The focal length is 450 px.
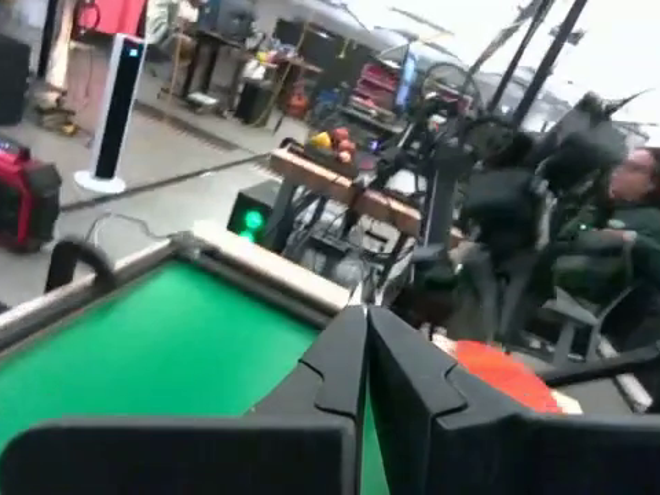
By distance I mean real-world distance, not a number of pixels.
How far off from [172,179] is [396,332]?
3.72m

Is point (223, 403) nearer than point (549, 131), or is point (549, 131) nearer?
point (549, 131)

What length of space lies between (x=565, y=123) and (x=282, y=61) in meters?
4.87

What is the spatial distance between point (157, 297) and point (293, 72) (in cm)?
466.2

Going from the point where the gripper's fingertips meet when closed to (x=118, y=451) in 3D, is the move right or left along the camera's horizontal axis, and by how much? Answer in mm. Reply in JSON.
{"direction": "left", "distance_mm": 27}

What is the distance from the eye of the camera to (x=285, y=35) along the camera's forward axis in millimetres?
4750

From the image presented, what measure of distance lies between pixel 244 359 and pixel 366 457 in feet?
0.62

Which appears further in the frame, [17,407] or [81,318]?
[81,318]

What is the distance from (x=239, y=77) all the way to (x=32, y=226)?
11.781 feet

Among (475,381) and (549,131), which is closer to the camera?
(475,381)

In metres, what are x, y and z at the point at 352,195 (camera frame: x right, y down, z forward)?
(0.083, -0.189, 1.639)

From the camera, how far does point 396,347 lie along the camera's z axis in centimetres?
8.2

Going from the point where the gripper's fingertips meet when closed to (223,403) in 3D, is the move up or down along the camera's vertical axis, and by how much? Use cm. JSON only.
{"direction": "down", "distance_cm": 15.0}

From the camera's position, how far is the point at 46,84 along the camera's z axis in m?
3.94

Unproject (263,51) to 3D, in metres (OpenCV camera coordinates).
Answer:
(-0.724, -2.124, 4.833)

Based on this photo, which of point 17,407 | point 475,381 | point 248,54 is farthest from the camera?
point 248,54

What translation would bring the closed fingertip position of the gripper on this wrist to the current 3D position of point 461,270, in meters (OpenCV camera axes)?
(0.112, 0.001, 0.305)

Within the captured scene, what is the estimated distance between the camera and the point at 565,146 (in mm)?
391

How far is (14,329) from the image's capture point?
0.44 meters

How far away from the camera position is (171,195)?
10.674 feet

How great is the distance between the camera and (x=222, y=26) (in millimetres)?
4824

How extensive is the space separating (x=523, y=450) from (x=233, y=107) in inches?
213.62

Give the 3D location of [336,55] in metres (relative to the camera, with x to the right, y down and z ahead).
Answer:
(0.064, -2.008, 4.674)

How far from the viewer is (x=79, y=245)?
55.3cm

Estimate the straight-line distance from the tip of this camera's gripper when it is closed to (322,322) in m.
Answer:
0.60

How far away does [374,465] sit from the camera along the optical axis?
48.6 cm

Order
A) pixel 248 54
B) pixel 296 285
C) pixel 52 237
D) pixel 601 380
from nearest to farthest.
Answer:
pixel 601 380 < pixel 296 285 < pixel 52 237 < pixel 248 54
